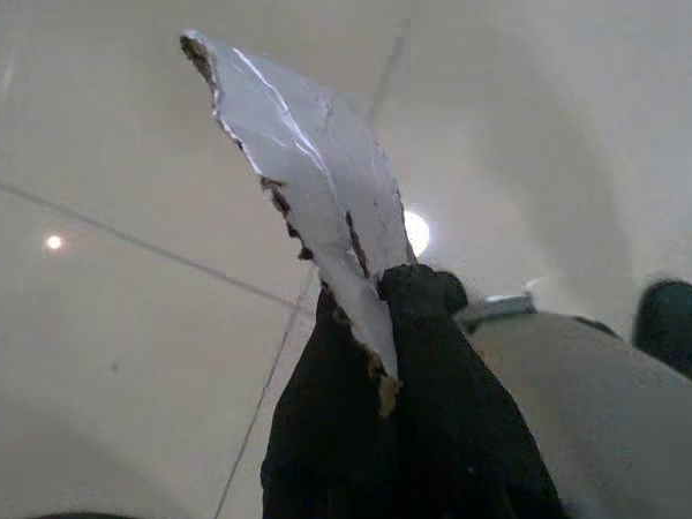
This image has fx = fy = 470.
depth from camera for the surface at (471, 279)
60.1 cm.
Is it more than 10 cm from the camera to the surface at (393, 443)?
No.
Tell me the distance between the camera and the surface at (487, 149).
58.0 cm.
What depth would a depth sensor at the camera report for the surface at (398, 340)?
7.2 cm.
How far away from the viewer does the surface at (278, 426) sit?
6.5 cm.
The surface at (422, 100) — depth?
57.8 cm.
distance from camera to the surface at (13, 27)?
59.4 cm.
